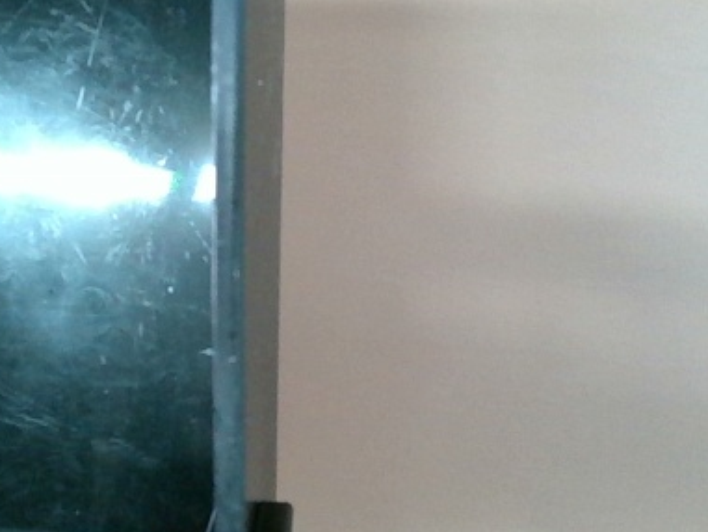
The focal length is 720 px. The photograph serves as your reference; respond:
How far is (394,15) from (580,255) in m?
0.131

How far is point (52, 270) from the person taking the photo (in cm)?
20.3

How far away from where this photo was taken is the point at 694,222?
0.319 meters

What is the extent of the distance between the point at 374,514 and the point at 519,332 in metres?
0.109

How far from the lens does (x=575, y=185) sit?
0.317m

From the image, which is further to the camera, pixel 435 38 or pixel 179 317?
pixel 435 38

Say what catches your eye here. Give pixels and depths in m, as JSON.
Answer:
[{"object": "wall", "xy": [244, 209], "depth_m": 0.104}]

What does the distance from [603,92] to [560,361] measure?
11.8cm

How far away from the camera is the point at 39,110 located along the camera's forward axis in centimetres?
20.0

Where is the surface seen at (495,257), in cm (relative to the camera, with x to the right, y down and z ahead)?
(6.1, -0.4, 32.1)

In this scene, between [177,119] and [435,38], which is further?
[435,38]

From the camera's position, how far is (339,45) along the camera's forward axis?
0.311 metres

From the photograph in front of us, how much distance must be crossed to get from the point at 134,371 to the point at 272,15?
11.3 cm

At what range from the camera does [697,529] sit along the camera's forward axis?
33.5cm

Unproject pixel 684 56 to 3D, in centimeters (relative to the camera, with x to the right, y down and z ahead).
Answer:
(13.8, -8.7, 31.2)

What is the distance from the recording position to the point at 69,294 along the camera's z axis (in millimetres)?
204

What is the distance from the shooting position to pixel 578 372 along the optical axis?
326 mm
